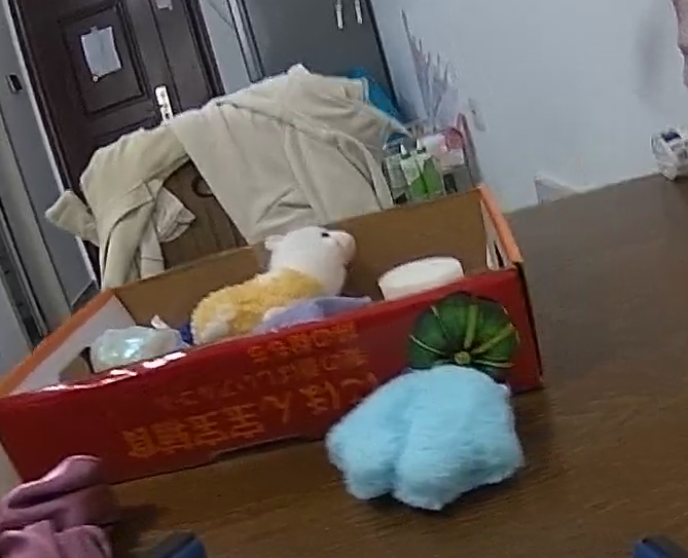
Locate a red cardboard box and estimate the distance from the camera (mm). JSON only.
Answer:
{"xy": [256, 406], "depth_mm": 406}

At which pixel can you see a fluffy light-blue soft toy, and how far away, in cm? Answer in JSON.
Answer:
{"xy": [426, 442], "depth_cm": 31.9}

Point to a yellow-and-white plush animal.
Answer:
[272, 288]

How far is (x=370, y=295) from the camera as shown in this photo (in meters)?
0.61

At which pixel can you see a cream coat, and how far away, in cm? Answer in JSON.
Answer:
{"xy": [256, 159], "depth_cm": 123.6}

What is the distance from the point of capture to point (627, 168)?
1.14 metres

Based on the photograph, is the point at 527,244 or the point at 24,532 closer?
the point at 24,532

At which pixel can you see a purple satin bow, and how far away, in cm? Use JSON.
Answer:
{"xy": [9, 534], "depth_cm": 31.8}

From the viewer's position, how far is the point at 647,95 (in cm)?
100.3

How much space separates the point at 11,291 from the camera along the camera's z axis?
3.72 metres

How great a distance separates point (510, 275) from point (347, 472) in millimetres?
127

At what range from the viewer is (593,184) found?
4.288 feet

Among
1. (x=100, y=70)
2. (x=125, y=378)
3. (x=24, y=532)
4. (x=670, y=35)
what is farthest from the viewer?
(x=100, y=70)

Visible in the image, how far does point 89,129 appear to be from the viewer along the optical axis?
4685mm

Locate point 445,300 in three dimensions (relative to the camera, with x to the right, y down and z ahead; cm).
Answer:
(5.0, 1.1, 37.7)

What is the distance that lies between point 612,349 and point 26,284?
4036 mm

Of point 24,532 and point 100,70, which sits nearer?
point 24,532

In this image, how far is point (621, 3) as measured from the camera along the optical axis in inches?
38.80

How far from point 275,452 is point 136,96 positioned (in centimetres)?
464.0

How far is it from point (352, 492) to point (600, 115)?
102.8 centimetres

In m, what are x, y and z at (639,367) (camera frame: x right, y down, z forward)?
(0.157, 0.045, 0.385)

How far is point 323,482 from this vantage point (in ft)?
1.21
